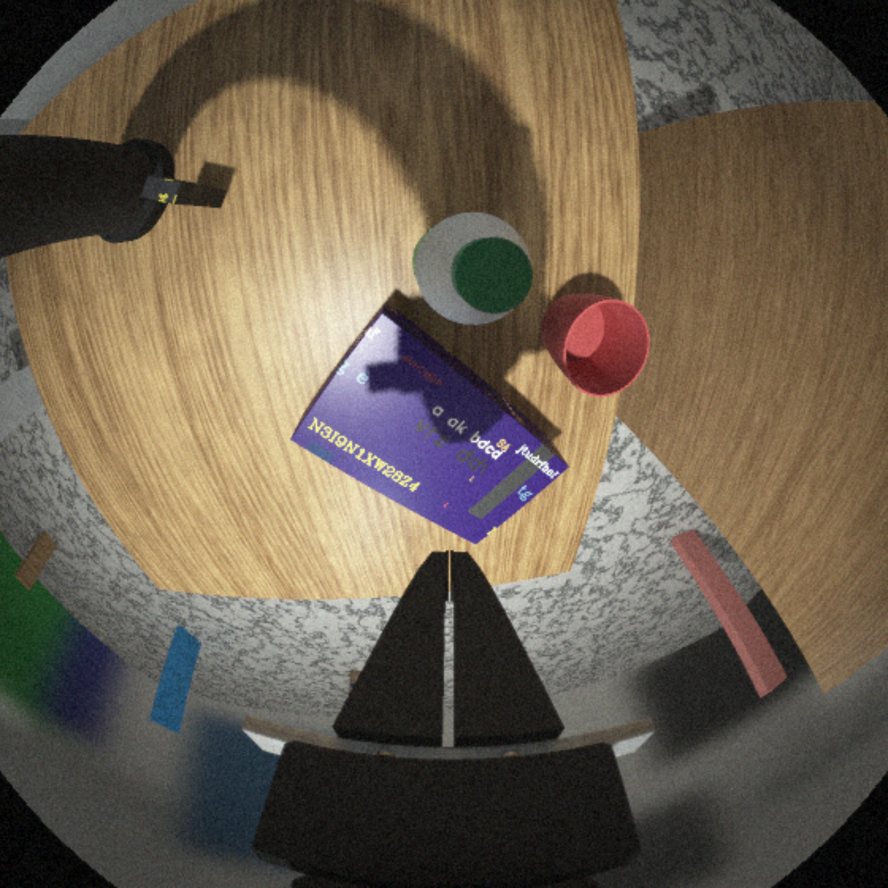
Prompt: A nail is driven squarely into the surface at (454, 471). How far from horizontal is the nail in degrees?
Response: 90

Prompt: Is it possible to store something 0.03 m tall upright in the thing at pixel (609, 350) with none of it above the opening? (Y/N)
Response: Y

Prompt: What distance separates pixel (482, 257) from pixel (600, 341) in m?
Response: 0.19

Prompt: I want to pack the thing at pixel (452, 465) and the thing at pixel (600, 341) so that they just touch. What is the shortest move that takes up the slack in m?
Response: 0.05

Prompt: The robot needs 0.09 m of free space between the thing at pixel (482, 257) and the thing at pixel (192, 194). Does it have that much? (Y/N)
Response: Y

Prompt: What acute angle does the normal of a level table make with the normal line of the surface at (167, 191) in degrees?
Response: 1

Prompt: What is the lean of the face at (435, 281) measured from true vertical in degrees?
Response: 31

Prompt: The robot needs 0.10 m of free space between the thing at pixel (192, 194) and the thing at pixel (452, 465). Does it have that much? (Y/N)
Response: Y

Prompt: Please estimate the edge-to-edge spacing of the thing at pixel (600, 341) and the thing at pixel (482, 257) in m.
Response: 0.05

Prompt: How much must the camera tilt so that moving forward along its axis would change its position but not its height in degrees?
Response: 57

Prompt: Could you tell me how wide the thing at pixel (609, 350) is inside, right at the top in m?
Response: 0.07

